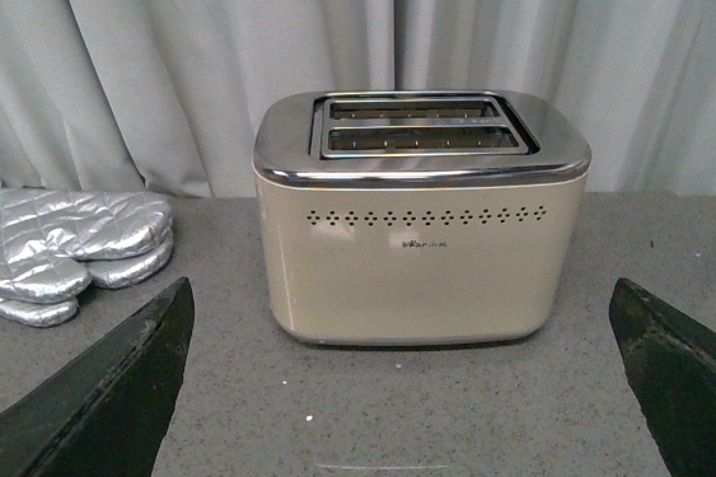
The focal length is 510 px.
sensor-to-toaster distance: 348 mm
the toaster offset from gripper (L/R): 38 mm right
